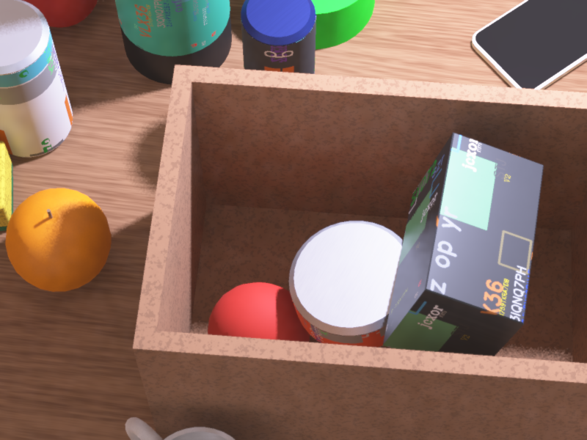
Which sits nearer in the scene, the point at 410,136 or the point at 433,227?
the point at 433,227

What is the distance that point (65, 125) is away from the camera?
102.3 cm

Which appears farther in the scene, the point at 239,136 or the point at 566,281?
the point at 566,281

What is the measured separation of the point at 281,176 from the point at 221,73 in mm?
123

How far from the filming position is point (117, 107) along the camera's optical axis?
105.1cm

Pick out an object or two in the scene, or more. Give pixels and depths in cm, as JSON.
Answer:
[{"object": "can", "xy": [346, 282], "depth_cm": 87.2}]

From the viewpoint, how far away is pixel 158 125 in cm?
104.4

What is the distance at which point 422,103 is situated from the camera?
0.860m

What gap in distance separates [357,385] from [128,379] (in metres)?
0.216

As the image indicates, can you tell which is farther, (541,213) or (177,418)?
(541,213)

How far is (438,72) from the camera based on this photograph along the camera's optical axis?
106.7 centimetres

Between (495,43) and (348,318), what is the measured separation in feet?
1.054

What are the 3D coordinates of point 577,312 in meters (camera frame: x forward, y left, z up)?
(0.943, -0.202, -0.065)

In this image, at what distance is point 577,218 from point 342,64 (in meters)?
0.232

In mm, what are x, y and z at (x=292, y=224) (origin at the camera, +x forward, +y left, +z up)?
(999, 1, -4)

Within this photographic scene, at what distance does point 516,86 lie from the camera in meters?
1.052

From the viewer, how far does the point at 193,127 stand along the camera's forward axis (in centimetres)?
88.8

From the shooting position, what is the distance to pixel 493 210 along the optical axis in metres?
0.819
